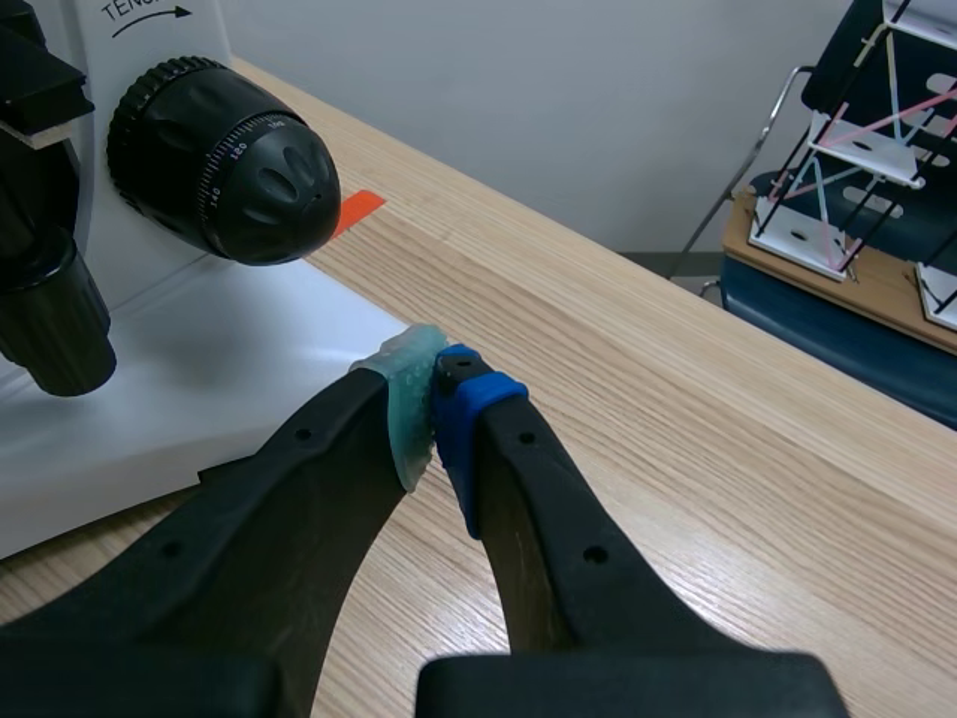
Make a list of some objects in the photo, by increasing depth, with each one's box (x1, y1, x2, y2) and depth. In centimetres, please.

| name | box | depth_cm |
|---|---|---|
| white microscope | [0, 0, 402, 558] | 22.1 |
| orange tape | [332, 190, 386, 238] | 38.6 |
| dark blue chair | [721, 257, 957, 429] | 84.2 |
| brown wooden board | [724, 193, 957, 355] | 90.2 |

